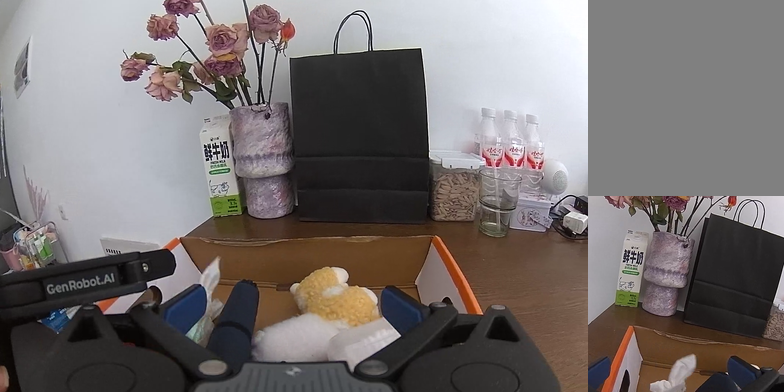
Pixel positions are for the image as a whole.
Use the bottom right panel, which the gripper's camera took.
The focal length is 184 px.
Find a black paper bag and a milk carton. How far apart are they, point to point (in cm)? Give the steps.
Black paper bag: pixel (735, 278), depth ≈ 49.3 cm
Milk carton: pixel (631, 271), depth ≈ 52.8 cm
Difference across the image ≈ 29.9 cm
Depth difference = 52.8 - 49.3 = 3.5 cm
Distance = √(difference across the image² + depth difference²) = √(29.9² + 3.5²) = 30.1 cm
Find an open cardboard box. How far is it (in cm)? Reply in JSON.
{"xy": [710, 344], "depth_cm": 30.4}
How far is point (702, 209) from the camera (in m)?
0.513
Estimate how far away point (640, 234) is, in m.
0.516
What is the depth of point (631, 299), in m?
0.558
